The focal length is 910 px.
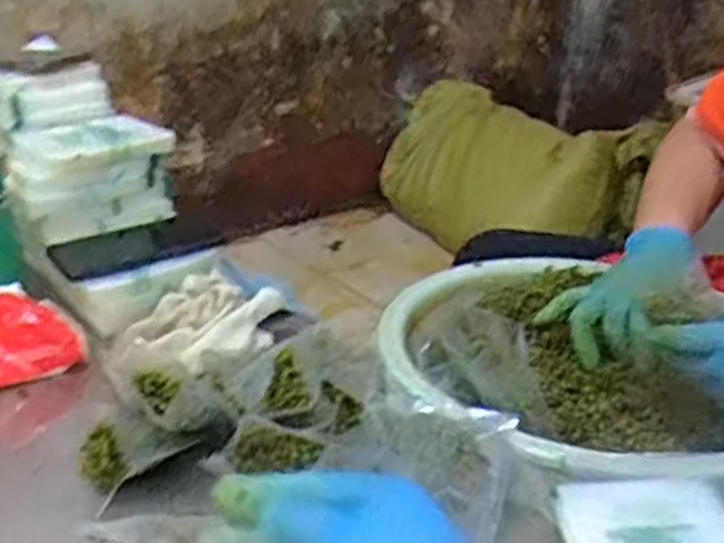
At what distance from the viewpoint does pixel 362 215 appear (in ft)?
6.802

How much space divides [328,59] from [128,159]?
1188mm

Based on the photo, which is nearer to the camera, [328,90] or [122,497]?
[122,497]

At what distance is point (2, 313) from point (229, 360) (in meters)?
0.224

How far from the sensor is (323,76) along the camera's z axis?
6.768 ft

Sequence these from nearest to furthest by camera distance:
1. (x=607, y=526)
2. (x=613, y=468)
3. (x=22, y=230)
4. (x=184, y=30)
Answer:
(x=607, y=526), (x=613, y=468), (x=22, y=230), (x=184, y=30)

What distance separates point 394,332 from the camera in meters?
0.822

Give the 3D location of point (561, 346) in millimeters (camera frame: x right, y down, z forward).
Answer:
(188, 71, 871)

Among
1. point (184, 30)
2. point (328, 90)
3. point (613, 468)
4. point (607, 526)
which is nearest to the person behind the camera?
point (607, 526)

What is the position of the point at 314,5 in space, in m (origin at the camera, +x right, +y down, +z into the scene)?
(-0.101, -0.560, 1.914)

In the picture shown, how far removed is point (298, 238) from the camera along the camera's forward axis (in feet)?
6.676

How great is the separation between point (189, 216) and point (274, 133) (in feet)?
0.912

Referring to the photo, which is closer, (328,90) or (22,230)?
(22,230)

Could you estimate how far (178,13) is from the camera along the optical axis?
186.6 centimetres

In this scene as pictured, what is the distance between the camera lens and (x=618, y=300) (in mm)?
820

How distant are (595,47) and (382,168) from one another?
61.4cm

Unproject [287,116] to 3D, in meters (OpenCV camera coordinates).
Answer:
(-0.172, -0.360, 2.109)

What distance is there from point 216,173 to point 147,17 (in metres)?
0.398

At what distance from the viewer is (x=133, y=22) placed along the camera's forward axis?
1848 millimetres

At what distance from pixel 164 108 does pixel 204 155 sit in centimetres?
13.7

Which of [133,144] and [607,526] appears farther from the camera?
[133,144]

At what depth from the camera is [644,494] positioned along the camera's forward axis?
2.005 ft

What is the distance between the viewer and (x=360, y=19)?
199.0cm
